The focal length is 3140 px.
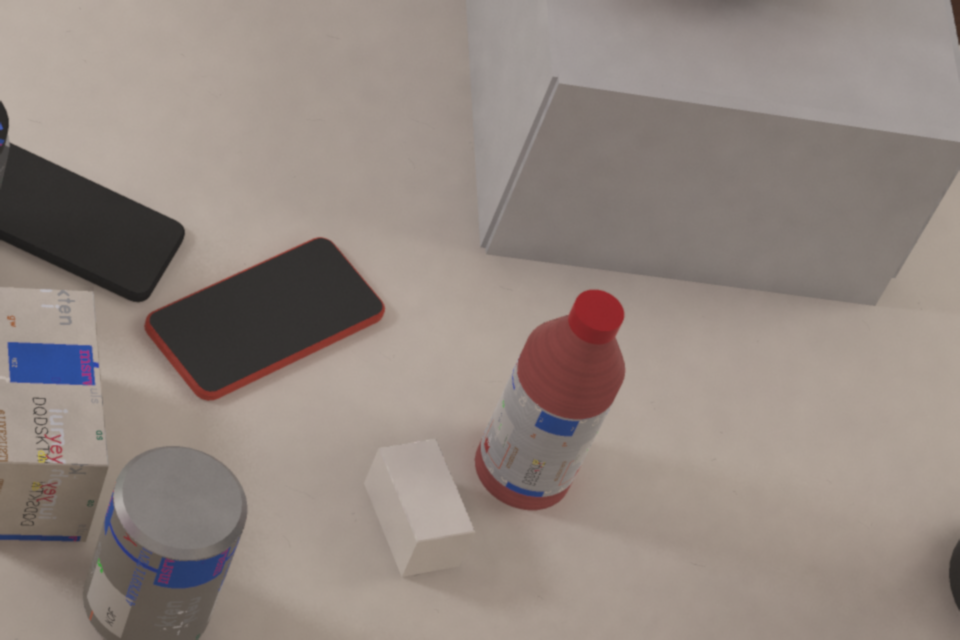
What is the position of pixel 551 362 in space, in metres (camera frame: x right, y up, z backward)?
(0.041, -0.025, -1.814)

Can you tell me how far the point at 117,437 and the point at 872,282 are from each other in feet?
1.713

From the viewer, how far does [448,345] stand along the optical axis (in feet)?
6.448

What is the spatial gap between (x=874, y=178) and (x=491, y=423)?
11.74 inches

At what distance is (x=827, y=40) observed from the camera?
1.976 metres

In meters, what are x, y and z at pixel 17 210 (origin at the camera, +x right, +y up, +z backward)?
(-0.284, 0.067, -1.929)

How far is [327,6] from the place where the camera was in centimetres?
211.5

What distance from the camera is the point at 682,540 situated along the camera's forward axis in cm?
192.1

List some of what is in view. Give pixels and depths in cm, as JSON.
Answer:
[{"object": "box", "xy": [419, 507], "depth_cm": 183.6}, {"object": "bottle", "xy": [553, 404], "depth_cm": 182.3}]

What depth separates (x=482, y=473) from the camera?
1.903 metres

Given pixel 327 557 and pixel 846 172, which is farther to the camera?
pixel 846 172

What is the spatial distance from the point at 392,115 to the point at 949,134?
1.211ft

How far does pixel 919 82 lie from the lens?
197.5 centimetres

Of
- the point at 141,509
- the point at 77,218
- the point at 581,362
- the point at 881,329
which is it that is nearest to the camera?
the point at 141,509

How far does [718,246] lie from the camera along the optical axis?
6.638 ft

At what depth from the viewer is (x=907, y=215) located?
2007 millimetres

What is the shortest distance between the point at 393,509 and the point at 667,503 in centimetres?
18.9

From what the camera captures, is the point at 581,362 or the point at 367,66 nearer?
the point at 581,362
